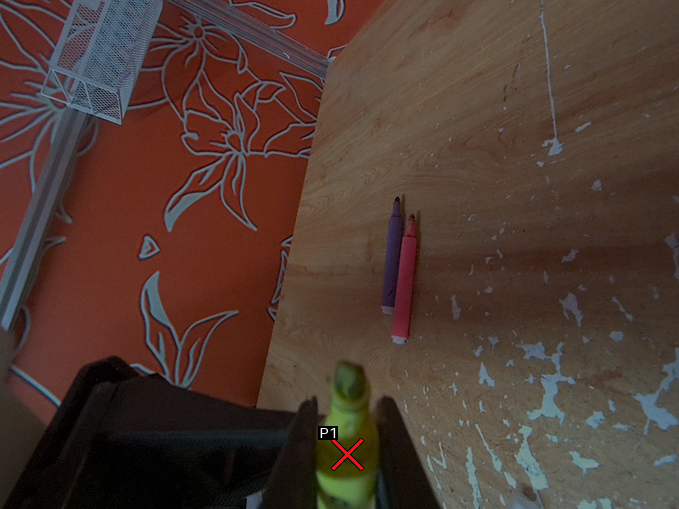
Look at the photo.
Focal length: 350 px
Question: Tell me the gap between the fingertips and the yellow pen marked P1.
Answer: 0.023 meters in a straight line.

